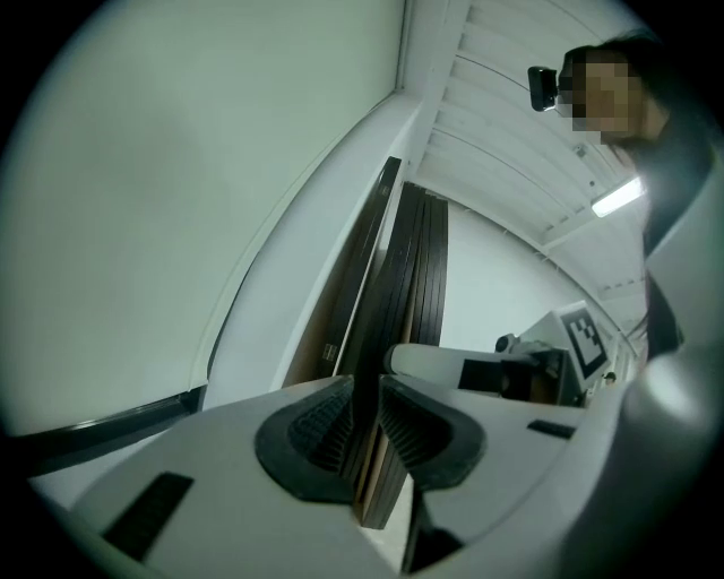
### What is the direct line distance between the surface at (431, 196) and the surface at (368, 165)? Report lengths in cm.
39.1 cm.

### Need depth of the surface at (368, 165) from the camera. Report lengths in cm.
62.3 cm.

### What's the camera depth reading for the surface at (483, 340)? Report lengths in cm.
152.4 cm.

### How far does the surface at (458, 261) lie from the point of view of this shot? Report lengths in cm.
167.0 cm.

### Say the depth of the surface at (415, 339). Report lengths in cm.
67.4 cm.

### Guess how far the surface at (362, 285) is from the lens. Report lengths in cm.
62.3 cm.

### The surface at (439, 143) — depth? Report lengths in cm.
133.0 cm.

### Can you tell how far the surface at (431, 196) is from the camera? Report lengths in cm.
80.9 cm.

